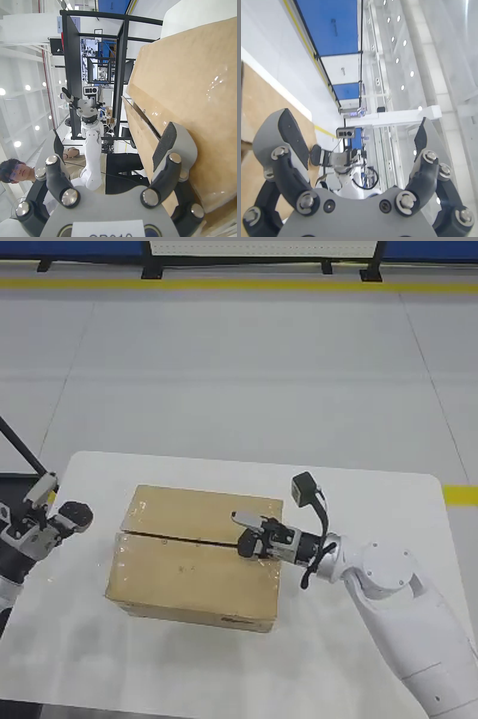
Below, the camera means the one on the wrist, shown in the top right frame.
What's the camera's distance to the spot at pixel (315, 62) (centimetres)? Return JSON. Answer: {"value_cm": 301.7}
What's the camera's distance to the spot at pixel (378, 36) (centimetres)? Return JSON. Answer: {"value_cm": 717.4}
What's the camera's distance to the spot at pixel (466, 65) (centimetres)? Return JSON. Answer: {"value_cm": 435.8}
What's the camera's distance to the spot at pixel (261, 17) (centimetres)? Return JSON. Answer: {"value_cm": 127.4}
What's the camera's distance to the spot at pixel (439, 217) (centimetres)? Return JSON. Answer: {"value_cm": 7.0}
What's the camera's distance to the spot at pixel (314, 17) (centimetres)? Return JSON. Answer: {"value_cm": 210.8}
